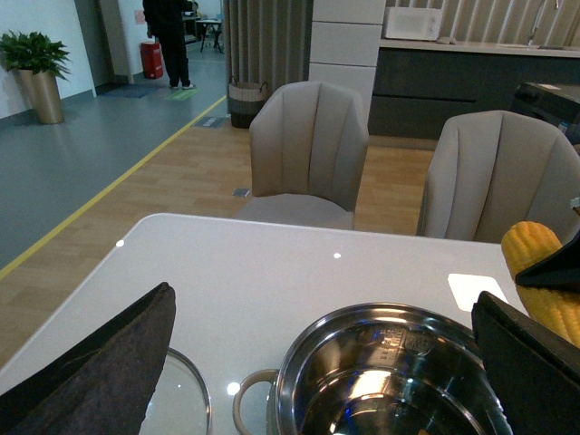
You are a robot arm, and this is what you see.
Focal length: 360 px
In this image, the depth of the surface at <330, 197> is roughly 154 cm.
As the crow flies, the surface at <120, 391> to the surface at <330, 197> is 149 cm.
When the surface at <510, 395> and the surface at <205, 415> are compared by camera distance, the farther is the surface at <205, 415>.
